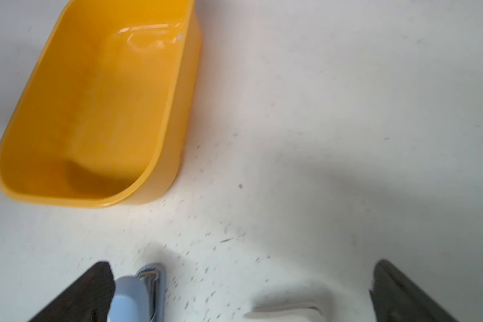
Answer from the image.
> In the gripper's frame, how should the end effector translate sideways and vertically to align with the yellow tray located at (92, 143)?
170 mm left, then 67 mm down
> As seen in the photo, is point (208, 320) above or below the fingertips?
below
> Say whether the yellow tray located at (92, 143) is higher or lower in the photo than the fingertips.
higher
